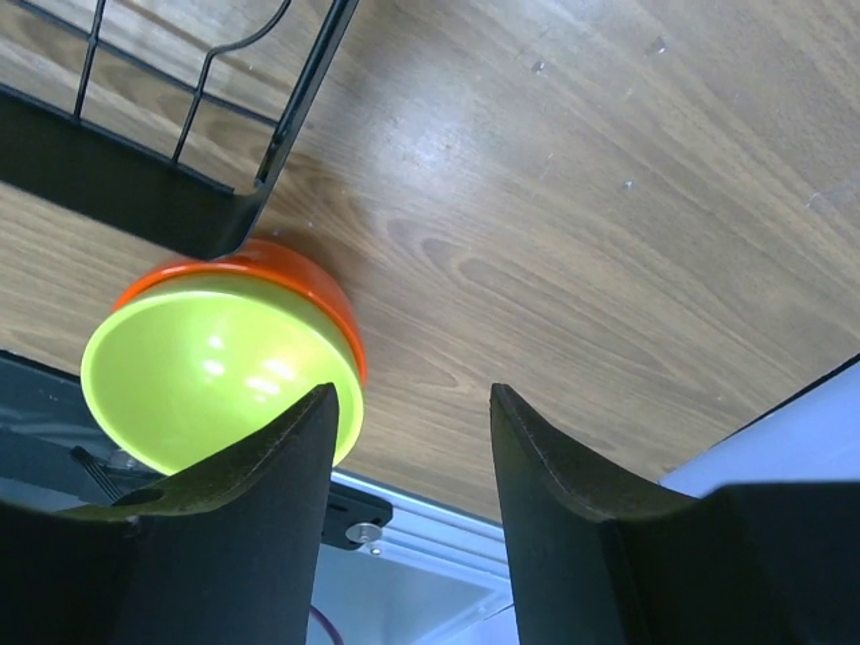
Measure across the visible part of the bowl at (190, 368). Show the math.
Actual size ≈ 10.7 cm
Opposite edges: (82, 380), (354, 362)
Size in pixels = √((354 - 82)² + (380 - 362)²) = 273 px
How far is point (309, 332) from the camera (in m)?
0.20
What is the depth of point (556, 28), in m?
0.20
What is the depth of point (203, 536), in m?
0.06
